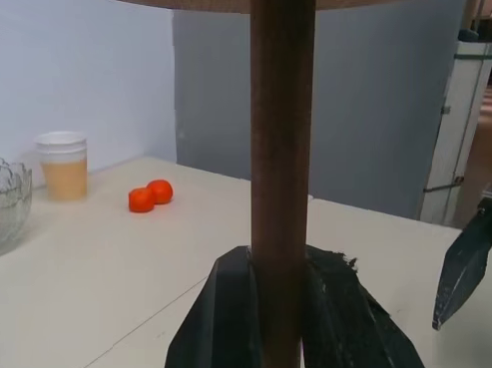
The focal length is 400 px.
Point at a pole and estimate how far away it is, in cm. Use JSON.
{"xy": [283, 6], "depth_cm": 7.2}
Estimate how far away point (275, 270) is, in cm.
8.2
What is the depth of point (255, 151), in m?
0.079
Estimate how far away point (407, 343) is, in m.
0.064
